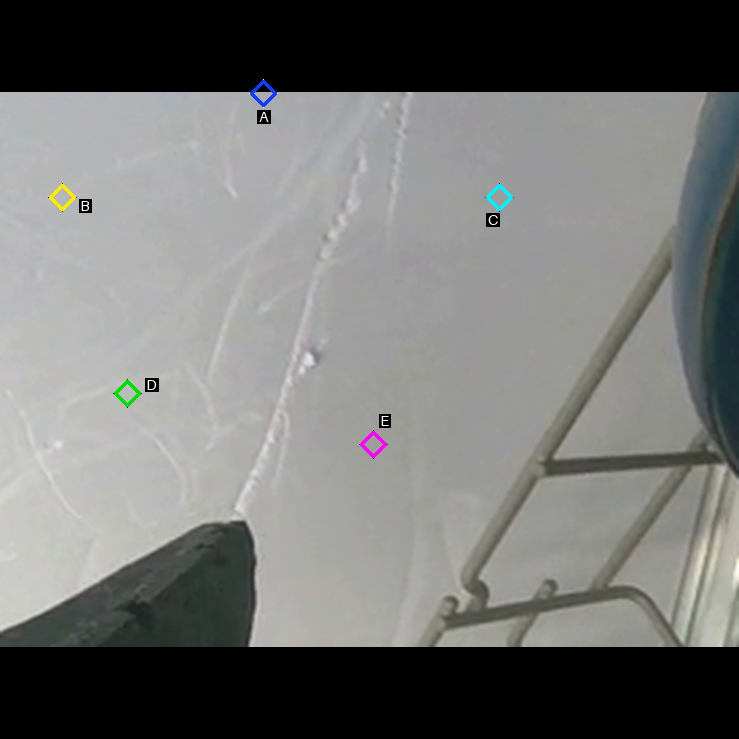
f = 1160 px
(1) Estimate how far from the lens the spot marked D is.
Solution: Depth: 0.282m.
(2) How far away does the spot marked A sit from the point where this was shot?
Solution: It's 0.276m away.
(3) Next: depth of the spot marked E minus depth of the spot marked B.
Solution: Close to 0.060m.
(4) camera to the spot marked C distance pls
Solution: Approximately 0.318m.
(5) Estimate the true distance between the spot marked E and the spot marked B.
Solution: Looks like 0.105m.
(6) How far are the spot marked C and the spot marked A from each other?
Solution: About 0.074m.
